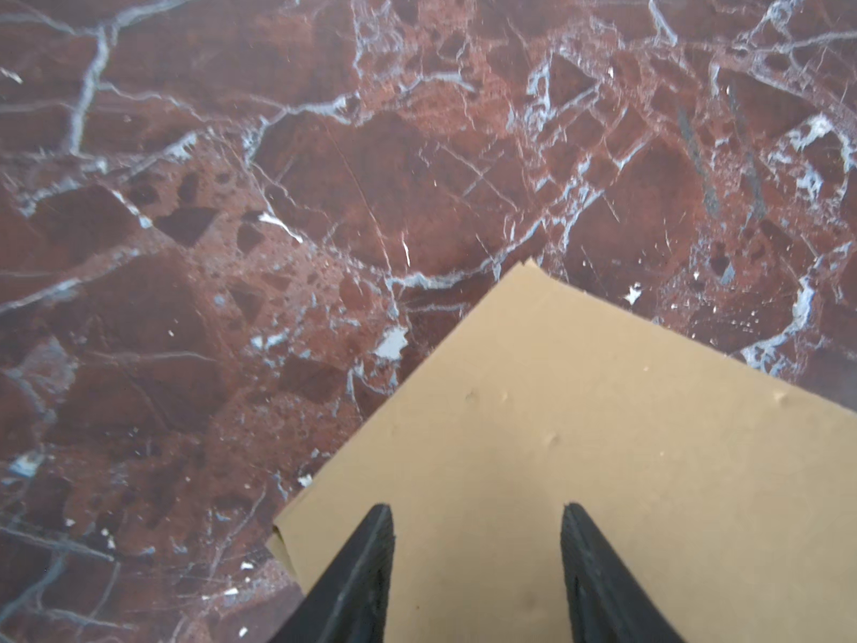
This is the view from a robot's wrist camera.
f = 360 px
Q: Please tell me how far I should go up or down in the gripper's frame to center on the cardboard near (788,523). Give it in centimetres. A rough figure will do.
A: Down 2 cm.
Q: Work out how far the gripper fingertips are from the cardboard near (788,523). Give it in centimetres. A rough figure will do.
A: 11 cm.
